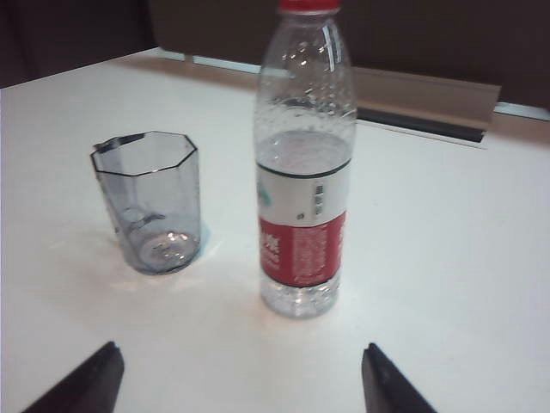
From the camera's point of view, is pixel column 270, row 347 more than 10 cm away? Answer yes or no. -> Yes
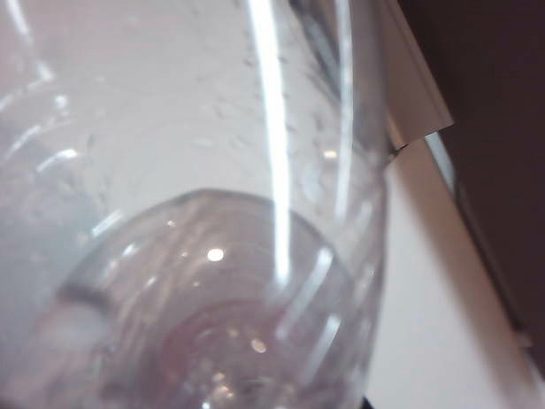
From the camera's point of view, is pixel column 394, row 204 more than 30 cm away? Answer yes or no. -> Yes
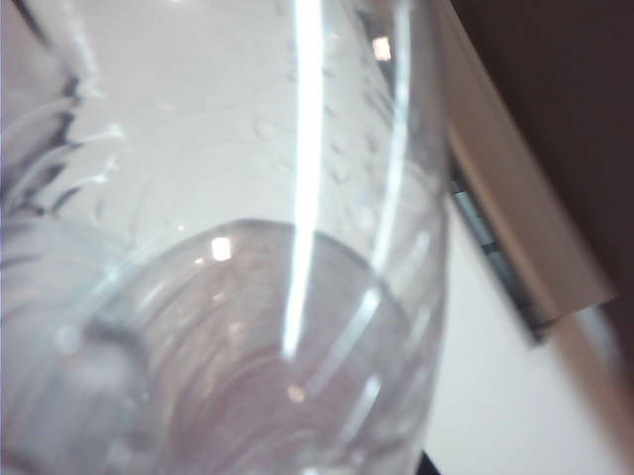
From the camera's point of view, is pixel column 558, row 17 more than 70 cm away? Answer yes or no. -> No
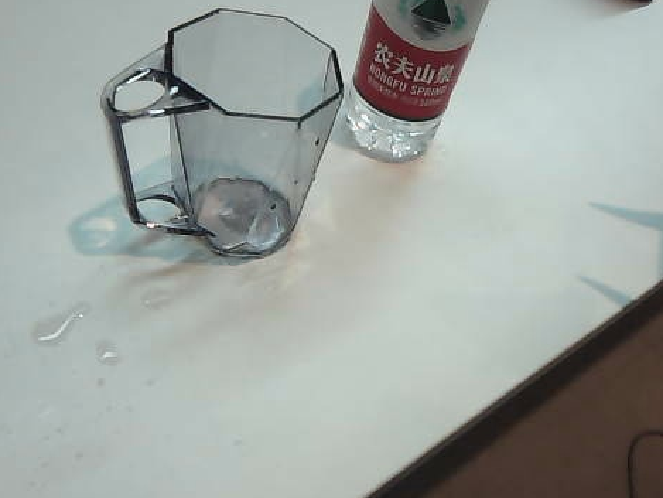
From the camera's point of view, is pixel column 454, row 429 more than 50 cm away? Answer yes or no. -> No
